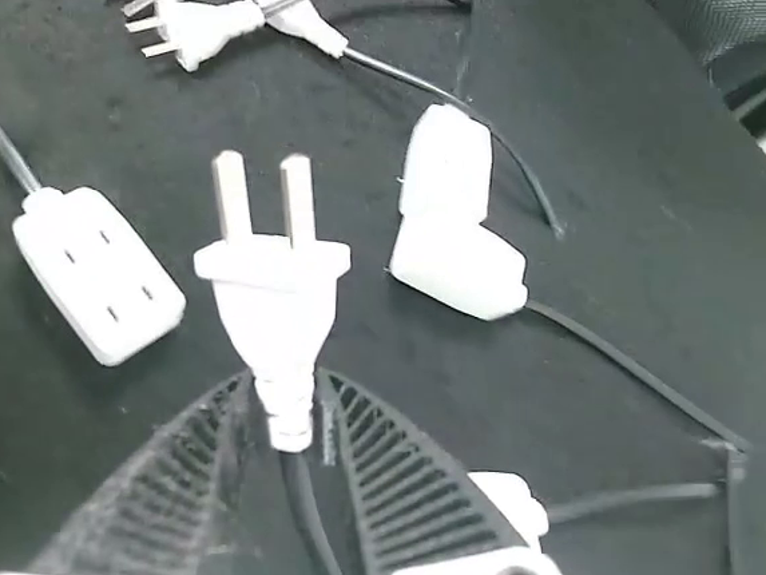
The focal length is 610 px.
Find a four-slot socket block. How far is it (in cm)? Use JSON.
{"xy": [98, 272], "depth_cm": 18.3}
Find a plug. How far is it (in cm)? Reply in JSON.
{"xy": [272, 285], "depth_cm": 10.8}
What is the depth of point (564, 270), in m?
0.280
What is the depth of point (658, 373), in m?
0.281
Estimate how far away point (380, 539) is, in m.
0.087
